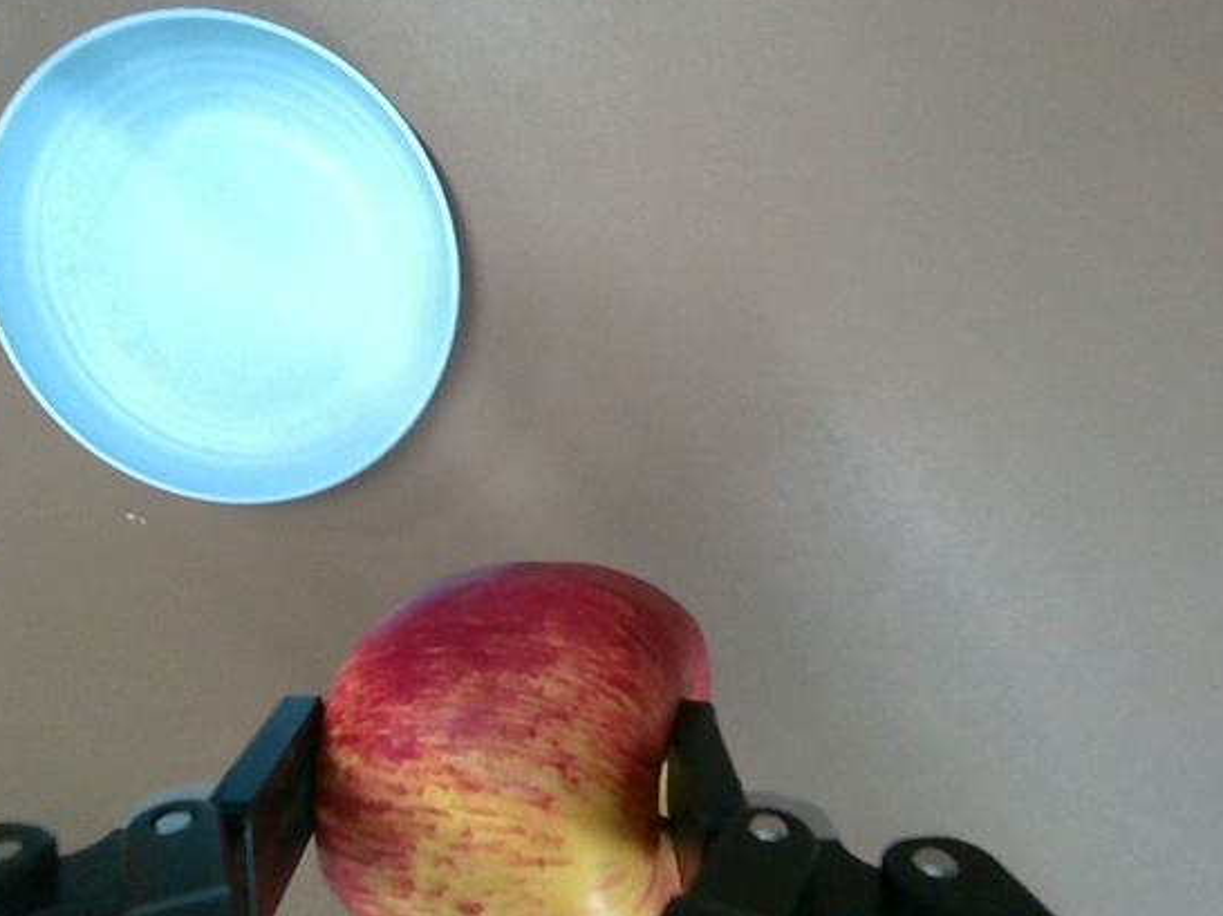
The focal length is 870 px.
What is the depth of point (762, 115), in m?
0.360
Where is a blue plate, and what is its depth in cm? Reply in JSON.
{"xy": [218, 258], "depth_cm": 37.5}
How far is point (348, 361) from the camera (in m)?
0.385
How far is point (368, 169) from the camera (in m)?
0.361
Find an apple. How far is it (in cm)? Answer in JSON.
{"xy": [509, 758], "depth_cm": 12.2}
